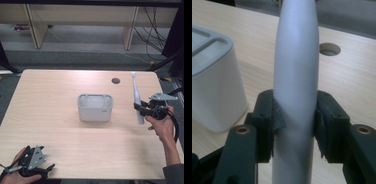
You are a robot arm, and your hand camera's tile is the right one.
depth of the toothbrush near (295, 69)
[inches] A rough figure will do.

roughly 3 inches

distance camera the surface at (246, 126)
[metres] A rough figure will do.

roughly 0.07 metres

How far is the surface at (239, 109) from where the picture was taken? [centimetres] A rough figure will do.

roughly 23 centimetres

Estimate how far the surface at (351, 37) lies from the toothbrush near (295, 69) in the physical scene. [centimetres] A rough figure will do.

roughly 36 centimetres

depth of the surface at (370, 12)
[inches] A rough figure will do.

roughly 72 inches

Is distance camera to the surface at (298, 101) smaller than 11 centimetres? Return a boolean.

true

